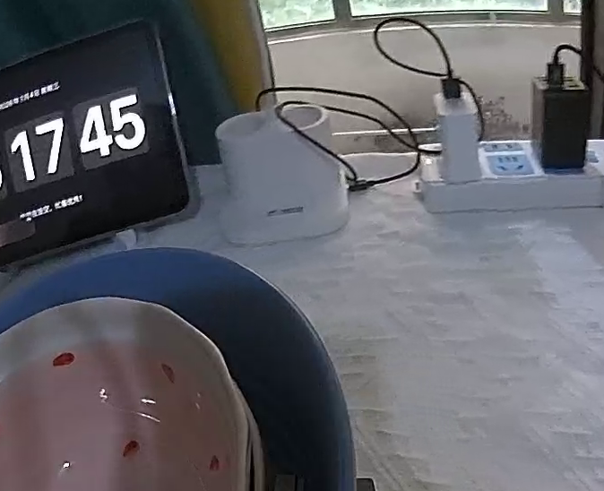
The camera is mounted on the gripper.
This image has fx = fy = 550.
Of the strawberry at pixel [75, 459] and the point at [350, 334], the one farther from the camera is the point at [350, 334].
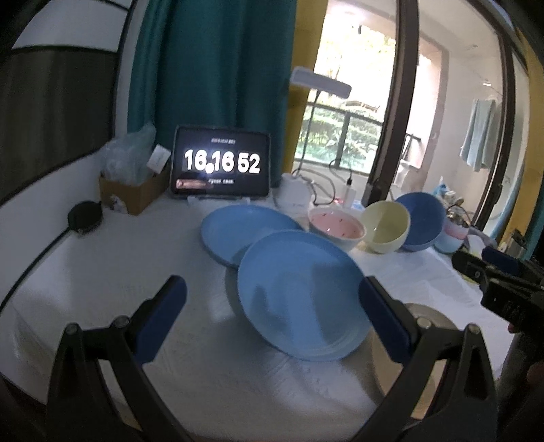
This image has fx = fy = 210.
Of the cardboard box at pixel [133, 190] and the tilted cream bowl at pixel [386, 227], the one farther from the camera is the tilted cream bowl.
